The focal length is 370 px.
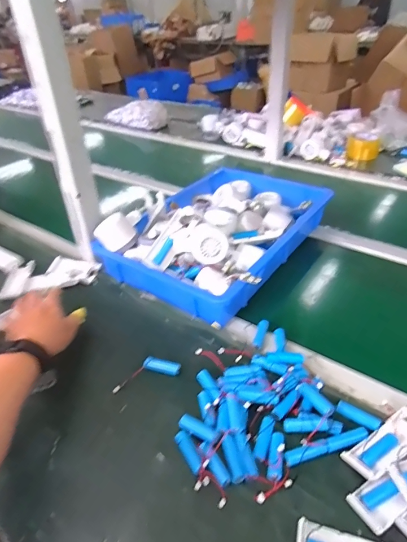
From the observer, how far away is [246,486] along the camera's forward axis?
394mm

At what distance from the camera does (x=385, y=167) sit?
1.100 m

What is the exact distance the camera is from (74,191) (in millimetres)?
614

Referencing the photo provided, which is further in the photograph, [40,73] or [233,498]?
[40,73]

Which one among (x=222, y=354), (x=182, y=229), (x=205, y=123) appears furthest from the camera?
(x=205, y=123)

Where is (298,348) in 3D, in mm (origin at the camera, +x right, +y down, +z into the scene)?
(137, 111, 537)

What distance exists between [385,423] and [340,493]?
4.03 inches

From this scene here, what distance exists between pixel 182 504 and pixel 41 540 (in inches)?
5.51

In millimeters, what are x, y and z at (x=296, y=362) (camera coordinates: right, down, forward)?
(125, 123, 501)

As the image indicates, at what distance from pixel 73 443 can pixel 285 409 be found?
25.8cm

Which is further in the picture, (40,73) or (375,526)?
(40,73)

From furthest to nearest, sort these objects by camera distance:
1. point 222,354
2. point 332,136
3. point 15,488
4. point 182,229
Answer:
point 332,136 > point 182,229 > point 222,354 > point 15,488

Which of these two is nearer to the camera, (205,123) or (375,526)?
(375,526)

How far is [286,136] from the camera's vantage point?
45.31 inches

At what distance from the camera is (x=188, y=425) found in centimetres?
43.7

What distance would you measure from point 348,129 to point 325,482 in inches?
42.78

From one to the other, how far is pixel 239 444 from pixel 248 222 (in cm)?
39.7

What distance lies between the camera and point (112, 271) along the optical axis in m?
0.666

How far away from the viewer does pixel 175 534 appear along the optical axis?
0.364 meters

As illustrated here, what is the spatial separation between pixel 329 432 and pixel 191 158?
123.3cm

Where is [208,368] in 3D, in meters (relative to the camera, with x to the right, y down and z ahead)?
(0.007, 0.132, 0.508)

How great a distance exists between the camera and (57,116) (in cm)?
54.9

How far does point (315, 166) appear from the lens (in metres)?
1.081
